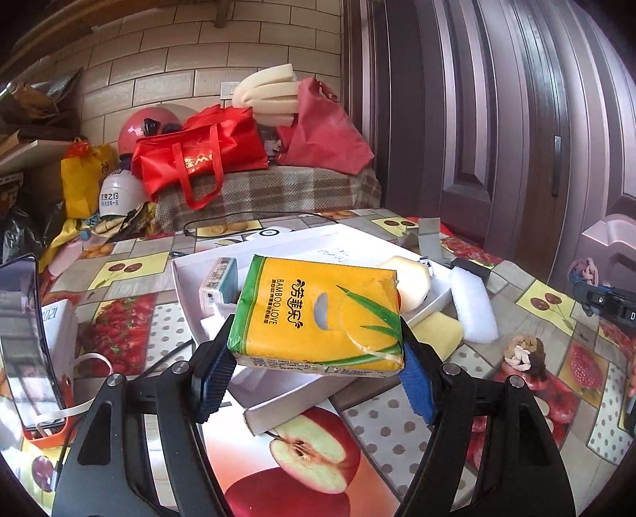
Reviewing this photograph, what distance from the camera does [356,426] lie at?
147 millimetres

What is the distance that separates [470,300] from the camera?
0.223 m

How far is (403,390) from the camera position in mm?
174

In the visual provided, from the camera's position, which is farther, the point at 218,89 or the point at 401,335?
the point at 218,89

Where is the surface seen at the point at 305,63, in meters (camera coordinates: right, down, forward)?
(-0.042, -0.896, 0.850)

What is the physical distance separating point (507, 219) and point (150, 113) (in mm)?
1157

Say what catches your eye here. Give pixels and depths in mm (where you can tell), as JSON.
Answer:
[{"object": "stand", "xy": [47, 441]}, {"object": "small brown-and-cream knit toy", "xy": [524, 351]}, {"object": "white box", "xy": [278, 414], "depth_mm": 136}, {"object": "fruit-print tablecloth", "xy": [397, 429], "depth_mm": 142}, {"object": "yellow-and-green tissue pack", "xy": [322, 313], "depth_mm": 94}]

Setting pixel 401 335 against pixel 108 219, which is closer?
pixel 401 335

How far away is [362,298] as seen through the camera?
10.0cm

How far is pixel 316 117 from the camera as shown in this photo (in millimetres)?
663

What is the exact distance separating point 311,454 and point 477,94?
94.9cm

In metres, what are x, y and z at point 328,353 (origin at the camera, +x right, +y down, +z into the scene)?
(0.005, 0.034, 0.085)

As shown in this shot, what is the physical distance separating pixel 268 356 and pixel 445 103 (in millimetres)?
966

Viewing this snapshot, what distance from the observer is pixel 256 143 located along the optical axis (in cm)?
66.0

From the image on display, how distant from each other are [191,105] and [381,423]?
1099 mm

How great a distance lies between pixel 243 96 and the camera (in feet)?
2.078

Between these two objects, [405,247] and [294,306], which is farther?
[405,247]

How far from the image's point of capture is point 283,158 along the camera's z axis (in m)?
0.775
